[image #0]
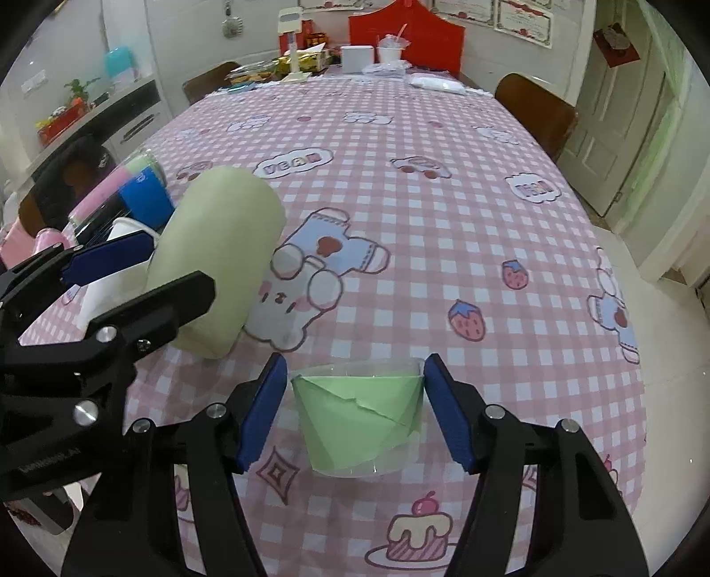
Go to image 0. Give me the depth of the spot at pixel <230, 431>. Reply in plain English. The estimated depth of the spot at pixel <230, 431> from the camera is 6.7 cm.
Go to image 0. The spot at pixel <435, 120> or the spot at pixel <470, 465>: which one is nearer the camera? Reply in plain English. For the spot at pixel <435, 120> versus the spot at pixel <470, 465>, closer to the camera is the spot at pixel <470, 465>.
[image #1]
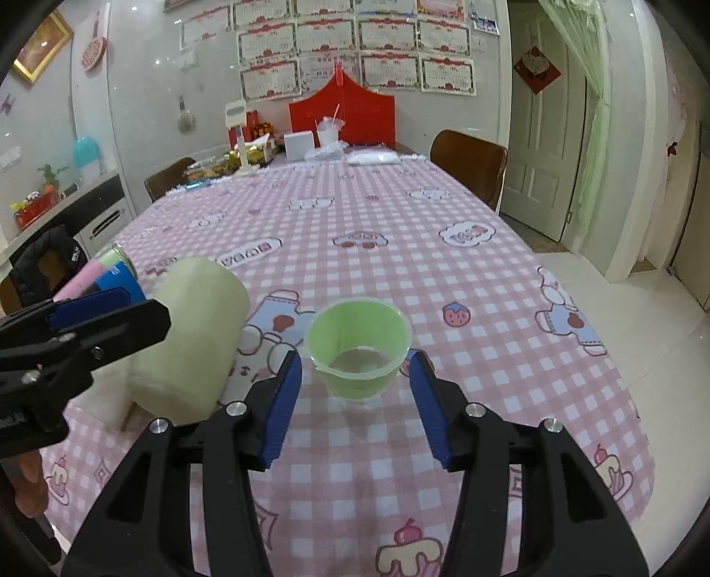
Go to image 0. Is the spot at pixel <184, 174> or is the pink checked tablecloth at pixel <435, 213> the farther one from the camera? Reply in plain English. From the camera's viewpoint, the farther of the spot at pixel <184, 174> and the pink checked tablecloth at pixel <435, 213> is the spot at pixel <184, 174>.
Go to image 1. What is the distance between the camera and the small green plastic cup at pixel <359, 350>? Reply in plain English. The depth of the small green plastic cup at pixel <359, 350> is 20.6 cm.
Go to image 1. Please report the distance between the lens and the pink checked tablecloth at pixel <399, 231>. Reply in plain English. The pink checked tablecloth at pixel <399, 231> appears at a camera distance of 35.8 cm.
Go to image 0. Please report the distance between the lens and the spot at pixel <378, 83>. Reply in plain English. The spot at pixel <378, 83> has a depth from the camera of 52.7 cm.
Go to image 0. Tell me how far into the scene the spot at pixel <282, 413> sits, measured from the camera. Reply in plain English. The camera is separated from the spot at pixel <282, 413> by 14.3 cm.
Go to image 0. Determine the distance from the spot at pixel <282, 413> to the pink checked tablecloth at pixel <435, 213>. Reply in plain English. The actual distance between the spot at pixel <282, 413> and the pink checked tablecloth at pixel <435, 213> is close to 20.4 cm.
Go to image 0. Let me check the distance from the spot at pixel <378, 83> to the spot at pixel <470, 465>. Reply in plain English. The estimated distance from the spot at pixel <470, 465> to the spot at pixel <378, 83> is 72.6 cm.
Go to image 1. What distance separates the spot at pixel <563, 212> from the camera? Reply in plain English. The estimated depth of the spot at pixel <563, 212> from the camera is 159.3 cm.
